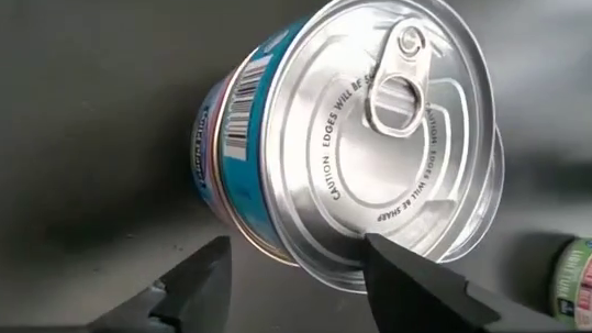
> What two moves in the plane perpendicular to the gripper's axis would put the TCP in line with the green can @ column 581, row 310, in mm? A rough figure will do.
239 mm to the right, 123 mm down.
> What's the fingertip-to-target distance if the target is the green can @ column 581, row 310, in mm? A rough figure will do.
Approx. 298 mm.
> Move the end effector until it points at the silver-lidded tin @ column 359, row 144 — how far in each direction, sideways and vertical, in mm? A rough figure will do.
17 mm to the right, 34 mm up.
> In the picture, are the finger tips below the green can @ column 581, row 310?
No.
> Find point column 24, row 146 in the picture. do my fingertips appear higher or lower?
Lower.
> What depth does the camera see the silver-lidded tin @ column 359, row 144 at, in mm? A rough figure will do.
Approx. 97 mm.
